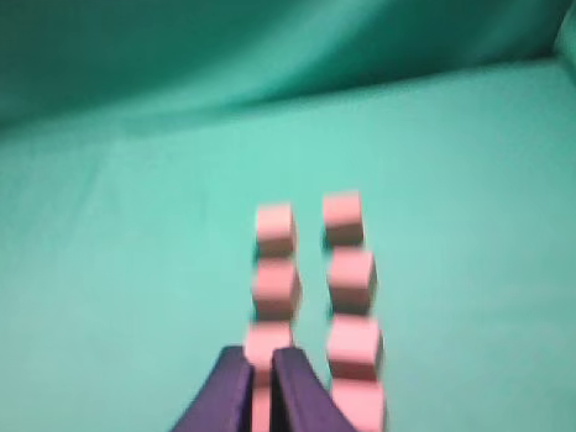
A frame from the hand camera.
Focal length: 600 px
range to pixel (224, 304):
46.6 centimetres
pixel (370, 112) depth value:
66.4 centimetres
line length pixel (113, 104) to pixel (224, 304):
38.4 centimetres
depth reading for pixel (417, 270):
46.8 centimetres
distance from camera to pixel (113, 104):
74.3 centimetres
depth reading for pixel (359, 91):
71.7 centimetres
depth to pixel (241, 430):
9.5 centimetres
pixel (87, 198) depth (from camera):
63.9 centimetres
